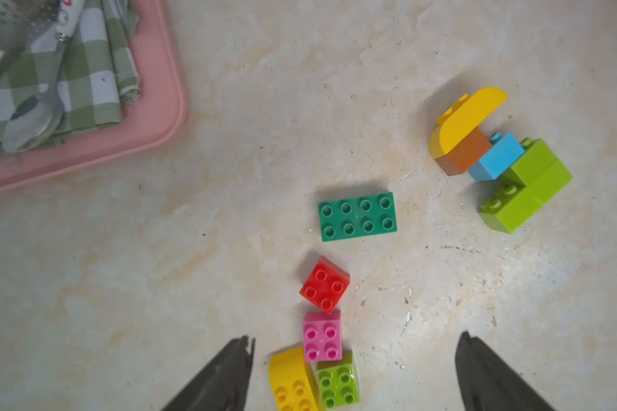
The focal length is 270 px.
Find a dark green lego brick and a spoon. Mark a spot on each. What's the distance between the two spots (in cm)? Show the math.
Dark green lego brick: at (363, 215), depth ≈ 22.3 cm
Spoon: at (36, 116), depth ≈ 21.9 cm
Difference across the image ≈ 27.4 cm
Depth difference = 22.3 - 21.9 = 0.4 cm
Straight-line distance = √(difference across the image² + depth difference²) = √(27.4² + 0.4²) = 27.4 cm
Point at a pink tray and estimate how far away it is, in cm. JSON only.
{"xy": [155, 118], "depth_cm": 23.6}
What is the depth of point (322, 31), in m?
0.236
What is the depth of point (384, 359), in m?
0.243
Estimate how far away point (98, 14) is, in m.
0.224
